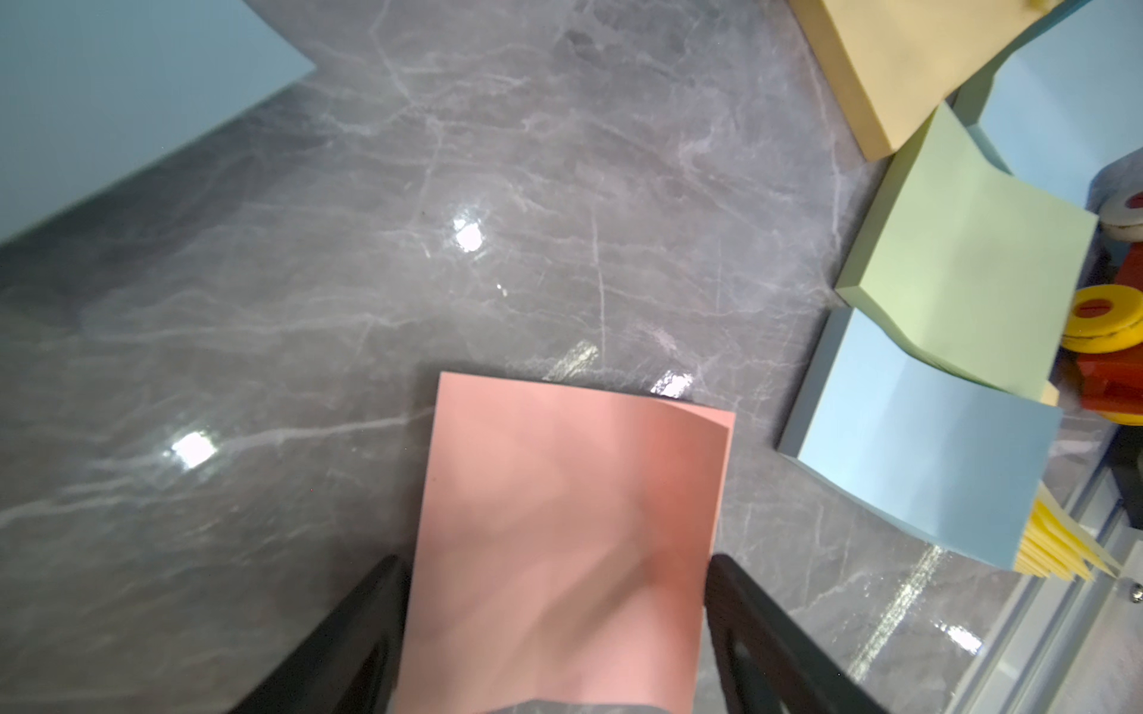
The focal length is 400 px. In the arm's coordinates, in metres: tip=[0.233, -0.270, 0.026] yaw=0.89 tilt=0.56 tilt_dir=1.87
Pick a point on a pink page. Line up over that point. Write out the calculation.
Pink page: at (573, 484)
Where the gripper would land: (550, 561)
Gap right in the image ≈ 0.007 m
Gap up in the image ≈ 0.017 m
Image right, in the arm's axes = (cos(yaw), sin(yaw)) = (cos(0.89), sin(0.89)) = (0.629, 0.777)
Image up, in the arm's axes = (-sin(yaw), cos(yaw)) = (-0.777, 0.629)
Move = gap right · image right + gap up · image up = 0.007 · (0.629, 0.777) + 0.017 · (-0.777, 0.629) = (-0.009, 0.016) m
Target = tip + move = (0.233, -0.270) + (-0.009, 0.016) = (0.224, -0.254) m
Length of the move = √((-0.009)² + 0.016²) = 0.018 m
Lined up before the move (within 0.02 m)? 0.018 < 0.02, so yes
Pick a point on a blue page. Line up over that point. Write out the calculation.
Blue page: at (926, 444)
Where the gripper would land: (550, 561)
Gap right in the image ≈ 0.135 m
Gap up in the image ≈ 0.018 m
Image right, in the arm's axes = (cos(yaw), sin(yaw)) = (cos(0.89), sin(0.89)) = (0.629, 0.777)
Image up, in the arm's axes = (-sin(yaw), cos(yaw)) = (-0.777, 0.629)
Move = gap right · image right + gap up · image up = 0.135 · (0.629, 0.777) + 0.018 · (-0.777, 0.629) = (0.071, 0.116) m
Target = tip + move = (0.233, -0.270) + (0.071, 0.116) = (0.304, -0.154) m
Length of the move = √(0.071² + 0.116²) = 0.136 m
Lined up before the move (within 0.02 m)? 0.136 ≥ 0.02, so no
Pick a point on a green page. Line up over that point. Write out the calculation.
Green page: at (970, 246)
Where the gripper would land: (550, 561)
Gap right in the image ≈ 0.161 m
Gap up in the image ≈ 0.084 m
Image right, in the arm's axes = (cos(yaw), sin(yaw)) = (cos(0.89), sin(0.89)) = (0.629, 0.777)
Image up, in the arm's axes = (-sin(yaw), cos(yaw)) = (-0.777, 0.629)
Move = gap right · image right + gap up · image up = 0.161 · (0.629, 0.777) + 0.084 · (-0.777, 0.629) = (0.036, 0.178) m
Target = tip + move = (0.233, -0.270) + (0.036, 0.178) = (0.269, -0.092) m
Length of the move = √(0.036² + 0.178²) = 0.182 m
Lined up before the move (within 0.02 m)? 0.182 ≥ 0.02, so no
